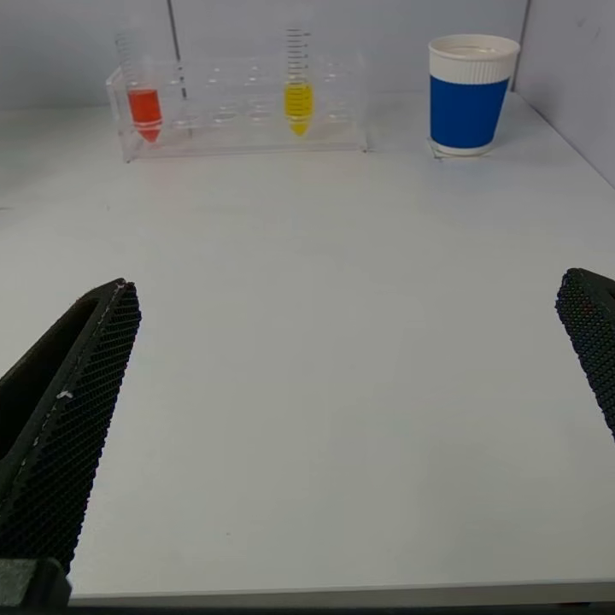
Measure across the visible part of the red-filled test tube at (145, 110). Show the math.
True size ≈ 4.8 cm
Opposite edges: (141, 88), (152, 141)
Size in the image = √((152 − 141)² + (141 − 88)²) = 54 px
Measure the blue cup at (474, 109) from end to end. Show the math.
True size ≈ 10.8 cm
Opposite edges: (474, 34), (474, 155)
Size in the image = 155 − 34 = 121 px
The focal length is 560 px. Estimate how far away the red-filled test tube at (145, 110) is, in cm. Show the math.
Distance = focal length × true size / size in the image = 560 × 4.8 / 54 = 49.8 cm
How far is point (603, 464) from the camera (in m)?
0.248
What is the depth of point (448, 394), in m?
0.285
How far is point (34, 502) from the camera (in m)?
0.076
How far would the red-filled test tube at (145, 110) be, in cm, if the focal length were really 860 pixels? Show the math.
Distance = focal length × true size / size in the image = 860 × 4.8 / 54 = 76.4 cm
